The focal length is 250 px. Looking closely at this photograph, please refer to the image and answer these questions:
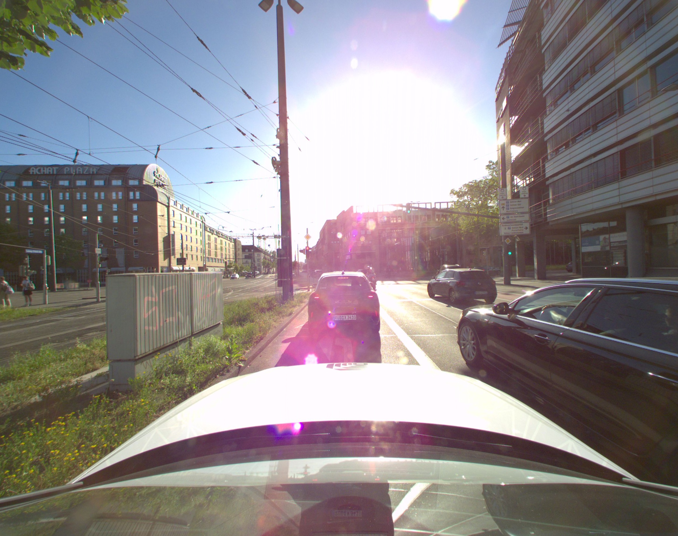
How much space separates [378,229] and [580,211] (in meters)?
60.7

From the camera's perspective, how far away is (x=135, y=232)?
59819 millimetres

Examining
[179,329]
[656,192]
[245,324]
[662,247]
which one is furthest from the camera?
[662,247]

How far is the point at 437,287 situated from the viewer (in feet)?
39.8

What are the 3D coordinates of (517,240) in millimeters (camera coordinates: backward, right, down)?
(-28103, 19190, -2847)

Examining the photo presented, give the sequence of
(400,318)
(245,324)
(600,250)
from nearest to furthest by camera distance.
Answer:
(245,324) → (400,318) → (600,250)

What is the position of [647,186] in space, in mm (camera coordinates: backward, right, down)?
(-12205, 14632, -3798)

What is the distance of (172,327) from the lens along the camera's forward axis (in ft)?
12.8

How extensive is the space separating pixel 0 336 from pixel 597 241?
2969cm

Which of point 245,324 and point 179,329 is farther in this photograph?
point 245,324

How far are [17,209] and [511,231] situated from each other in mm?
96956

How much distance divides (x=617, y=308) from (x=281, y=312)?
791 centimetres

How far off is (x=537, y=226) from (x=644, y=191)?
10756 mm

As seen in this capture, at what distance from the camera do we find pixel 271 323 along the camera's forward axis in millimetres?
6947

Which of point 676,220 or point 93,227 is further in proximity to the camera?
point 93,227

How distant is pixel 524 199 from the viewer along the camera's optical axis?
66.2 ft

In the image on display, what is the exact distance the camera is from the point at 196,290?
4.59 metres

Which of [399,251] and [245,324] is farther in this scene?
[399,251]

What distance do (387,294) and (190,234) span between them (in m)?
82.2

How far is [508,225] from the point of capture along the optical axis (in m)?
20.4

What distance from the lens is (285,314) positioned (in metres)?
7.82

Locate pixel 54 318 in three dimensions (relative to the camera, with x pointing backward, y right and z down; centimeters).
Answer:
(-1107, -1262, 222)

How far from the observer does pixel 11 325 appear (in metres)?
9.53
